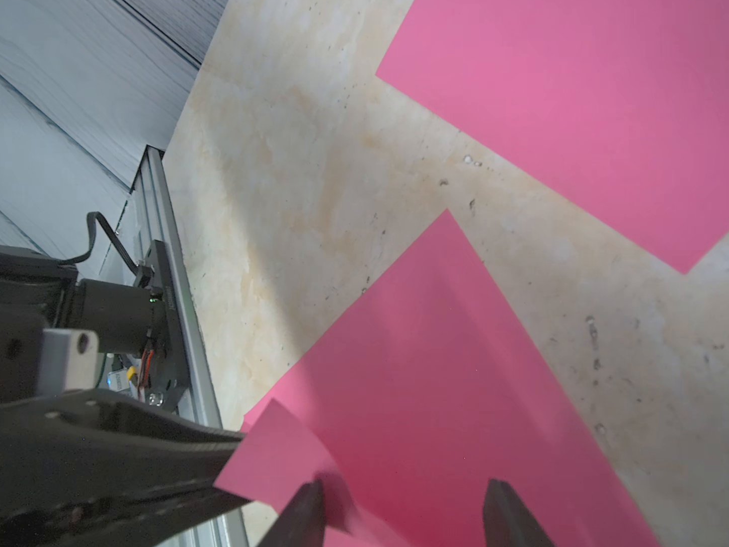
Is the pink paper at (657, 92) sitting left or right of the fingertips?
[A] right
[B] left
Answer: [A]
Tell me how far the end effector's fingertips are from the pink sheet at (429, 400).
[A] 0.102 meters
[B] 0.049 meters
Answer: [B]
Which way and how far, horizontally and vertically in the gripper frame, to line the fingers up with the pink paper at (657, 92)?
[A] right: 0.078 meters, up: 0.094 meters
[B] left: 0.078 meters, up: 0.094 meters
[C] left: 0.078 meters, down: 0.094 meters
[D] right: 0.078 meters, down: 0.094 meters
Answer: [A]
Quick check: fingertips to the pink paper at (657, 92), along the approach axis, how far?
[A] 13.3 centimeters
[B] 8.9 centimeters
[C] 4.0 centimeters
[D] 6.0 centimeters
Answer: [D]
